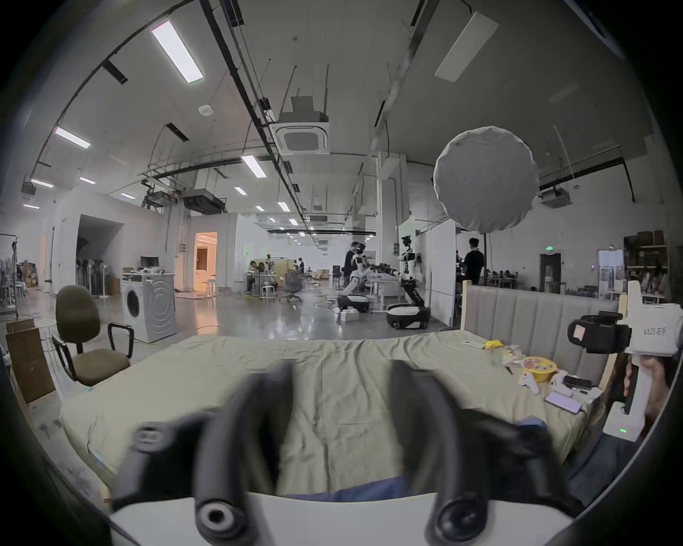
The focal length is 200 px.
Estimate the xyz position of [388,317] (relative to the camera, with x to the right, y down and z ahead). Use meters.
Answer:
(0.768, 0.725, 3.222)

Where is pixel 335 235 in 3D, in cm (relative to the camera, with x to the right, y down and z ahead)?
(-24.3, -151.7, 780.5)

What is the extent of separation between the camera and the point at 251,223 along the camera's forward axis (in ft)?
24.699

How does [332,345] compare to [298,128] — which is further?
[298,128]

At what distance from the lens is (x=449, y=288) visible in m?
2.952

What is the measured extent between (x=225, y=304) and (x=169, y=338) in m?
2.937

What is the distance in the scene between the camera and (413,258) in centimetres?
301.6

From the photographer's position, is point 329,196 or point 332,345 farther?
point 329,196

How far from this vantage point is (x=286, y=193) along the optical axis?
293.96 inches

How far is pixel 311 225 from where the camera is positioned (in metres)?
8.154

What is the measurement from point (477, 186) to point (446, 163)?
27.7 cm

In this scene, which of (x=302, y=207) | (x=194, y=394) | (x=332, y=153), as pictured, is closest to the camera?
(x=194, y=394)

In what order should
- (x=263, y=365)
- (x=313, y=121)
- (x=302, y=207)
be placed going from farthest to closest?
1. (x=302, y=207)
2. (x=313, y=121)
3. (x=263, y=365)

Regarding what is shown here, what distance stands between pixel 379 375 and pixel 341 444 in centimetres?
42.0

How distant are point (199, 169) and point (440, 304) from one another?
6697mm

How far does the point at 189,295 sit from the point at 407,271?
6427mm

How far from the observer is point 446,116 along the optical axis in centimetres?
397.9

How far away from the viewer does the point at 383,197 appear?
6.439 meters

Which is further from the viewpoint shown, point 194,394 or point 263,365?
point 263,365

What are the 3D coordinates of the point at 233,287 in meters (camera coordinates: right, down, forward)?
(-3.846, 0.480, 6.560)

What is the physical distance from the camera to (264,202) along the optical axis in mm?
7732

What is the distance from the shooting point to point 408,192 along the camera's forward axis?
21.297ft

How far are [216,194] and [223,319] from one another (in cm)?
556.7
